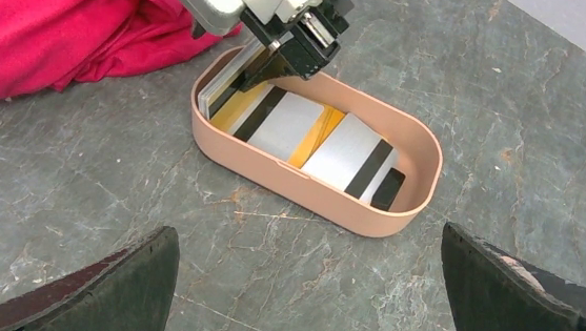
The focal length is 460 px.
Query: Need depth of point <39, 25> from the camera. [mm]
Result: Its depth is about 321 mm.
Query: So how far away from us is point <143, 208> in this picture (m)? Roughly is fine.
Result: It's about 0.32 m away.
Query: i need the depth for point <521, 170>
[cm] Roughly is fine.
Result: Roughly 41 cm.
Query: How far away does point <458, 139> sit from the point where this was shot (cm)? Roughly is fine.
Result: That's 42 cm.
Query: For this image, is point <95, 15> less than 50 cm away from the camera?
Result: Yep.
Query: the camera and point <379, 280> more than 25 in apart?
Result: Nope.
